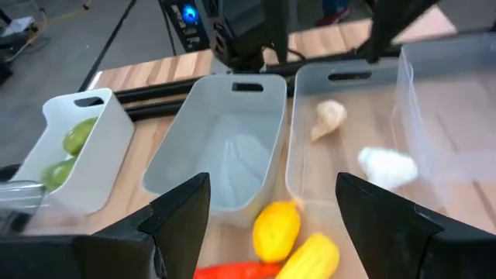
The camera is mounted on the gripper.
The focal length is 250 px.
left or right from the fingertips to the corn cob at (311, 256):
right
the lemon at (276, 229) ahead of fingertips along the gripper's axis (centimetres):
11.6
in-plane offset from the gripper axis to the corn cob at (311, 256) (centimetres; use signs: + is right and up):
(4.9, -13.3)
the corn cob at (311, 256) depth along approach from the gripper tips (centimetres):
9.4
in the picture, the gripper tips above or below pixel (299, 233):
above
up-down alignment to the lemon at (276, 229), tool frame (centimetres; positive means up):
-11.8
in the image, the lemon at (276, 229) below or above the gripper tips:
below
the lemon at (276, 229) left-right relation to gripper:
right
